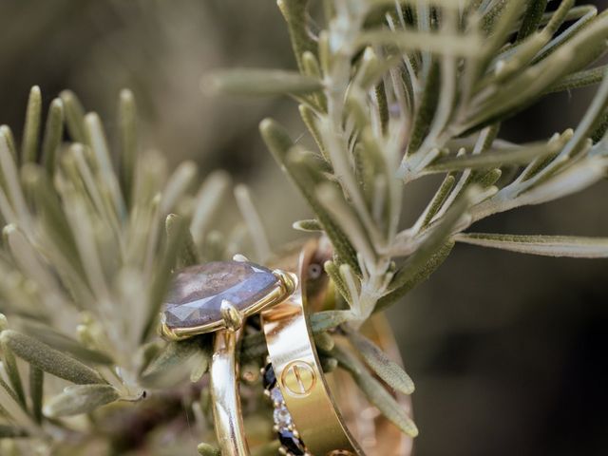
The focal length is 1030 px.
Depth of the gemstone prong setting from the viewer? Tell me briefly.
Around 8.8 centimeters.
what's the real distance the gemstone prong setting near column 218, row 289 to the point at column 15, row 213
Tell me briefly.
Roughly 2.6 centimeters.
The point at column 536, row 83 is how far from the point at column 123, row 368? Tell me briefly.
Approximately 4.1 centimeters.
From this vantage point, how far off is the point at column 465, row 113? Tell me briefly.
Roughly 8.0 centimeters.
Estimate how far from the lens the point at column 123, row 368 is. Tell me briefly.
Approximately 8.7 centimeters.
Of the point at column 15, row 213 and the point at column 536, row 83, which lies nearer to the camera? Tell me briefly.
The point at column 536, row 83 sits closer.
